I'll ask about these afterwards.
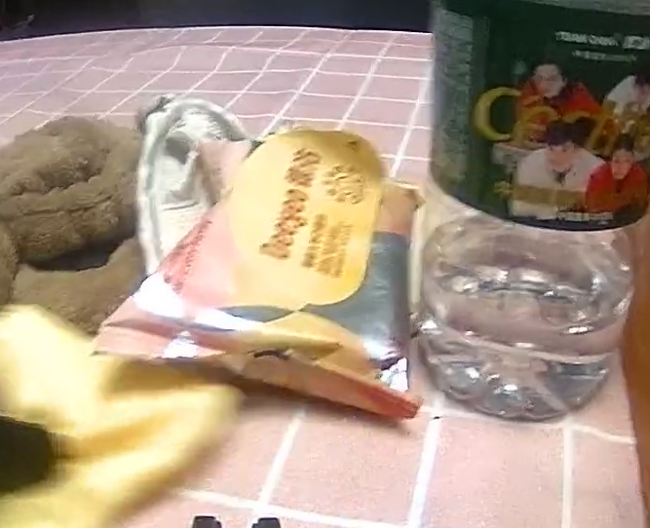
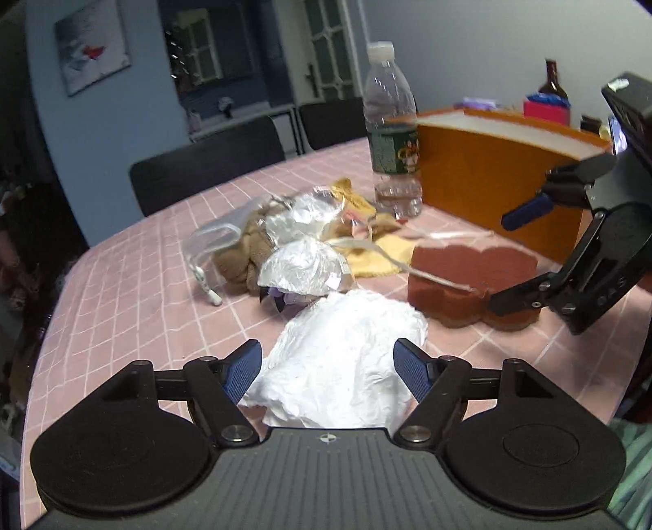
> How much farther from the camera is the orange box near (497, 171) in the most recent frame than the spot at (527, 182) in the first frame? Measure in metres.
0.118
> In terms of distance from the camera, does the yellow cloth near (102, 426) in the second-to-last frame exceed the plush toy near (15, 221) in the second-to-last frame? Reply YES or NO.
NO
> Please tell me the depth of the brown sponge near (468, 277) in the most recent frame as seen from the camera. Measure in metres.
0.228
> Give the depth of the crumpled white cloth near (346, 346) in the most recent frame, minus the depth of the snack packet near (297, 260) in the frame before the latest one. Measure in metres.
-0.042
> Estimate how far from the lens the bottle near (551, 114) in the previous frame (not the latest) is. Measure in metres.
0.160
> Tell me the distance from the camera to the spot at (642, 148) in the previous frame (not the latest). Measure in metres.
0.166
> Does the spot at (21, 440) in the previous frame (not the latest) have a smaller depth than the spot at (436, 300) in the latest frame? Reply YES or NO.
YES
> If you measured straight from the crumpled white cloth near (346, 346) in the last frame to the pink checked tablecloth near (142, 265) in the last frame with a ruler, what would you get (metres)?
0.406
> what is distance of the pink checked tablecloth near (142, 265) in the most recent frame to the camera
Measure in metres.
0.433
